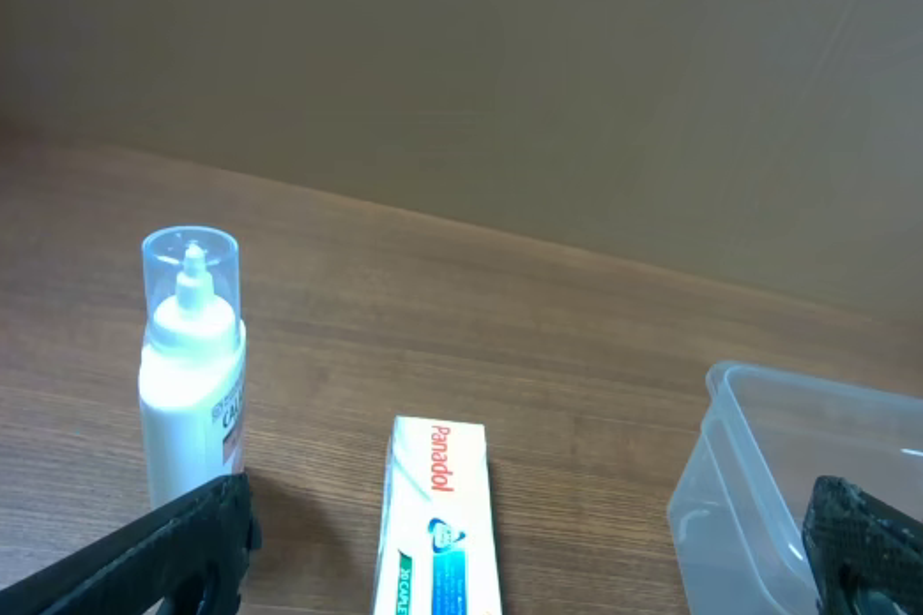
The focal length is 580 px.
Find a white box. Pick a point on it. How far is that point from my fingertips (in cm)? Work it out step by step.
Where the fingertips would meet: at (528, 505), depth ≈ 9.5 cm
White box: at (435, 571), depth ≈ 23.7 cm
Ahead = object depth − fingertip depth = 23.7 − 9.5 = 14.2 cm
Right of the fingertips ≈ -4.0 cm
Down from the fingertips ≈ 7.8 cm
Distance = √(ahead² + right² + down²) = √(14.2² + (-4.0)² + 7.8²) = 16.7 cm
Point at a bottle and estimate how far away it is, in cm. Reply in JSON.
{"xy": [191, 361], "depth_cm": 19.8}
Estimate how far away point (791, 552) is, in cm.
19.9
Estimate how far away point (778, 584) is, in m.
0.207
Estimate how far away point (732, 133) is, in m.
0.563
